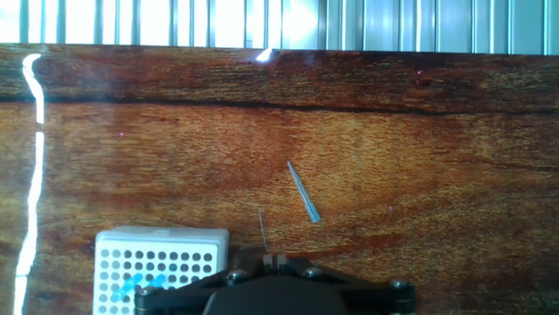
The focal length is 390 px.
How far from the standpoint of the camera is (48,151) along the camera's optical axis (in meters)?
0.419

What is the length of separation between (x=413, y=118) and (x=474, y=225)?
131mm

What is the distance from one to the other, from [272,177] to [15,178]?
0.892 ft

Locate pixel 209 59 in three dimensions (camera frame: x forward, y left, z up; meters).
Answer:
(0.421, 0.078, 0.100)

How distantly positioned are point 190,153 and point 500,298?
14.35 inches

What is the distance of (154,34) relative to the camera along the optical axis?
420 mm

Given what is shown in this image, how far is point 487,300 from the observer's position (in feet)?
1.388

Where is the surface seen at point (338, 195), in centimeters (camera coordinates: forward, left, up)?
(42.2, -6.0, -4.5)

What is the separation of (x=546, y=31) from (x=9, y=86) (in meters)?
0.575

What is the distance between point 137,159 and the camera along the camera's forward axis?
16.53 inches

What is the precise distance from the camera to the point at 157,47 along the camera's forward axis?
420 mm

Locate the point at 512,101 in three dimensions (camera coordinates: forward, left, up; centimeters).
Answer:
(42.2, -24.5, 5.6)

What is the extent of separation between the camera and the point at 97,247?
0.364 metres

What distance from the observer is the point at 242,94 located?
42.1 centimetres

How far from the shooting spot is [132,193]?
42.1 centimetres

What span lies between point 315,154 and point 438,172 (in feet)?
0.435

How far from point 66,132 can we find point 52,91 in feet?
0.151

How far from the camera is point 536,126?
1.385 ft
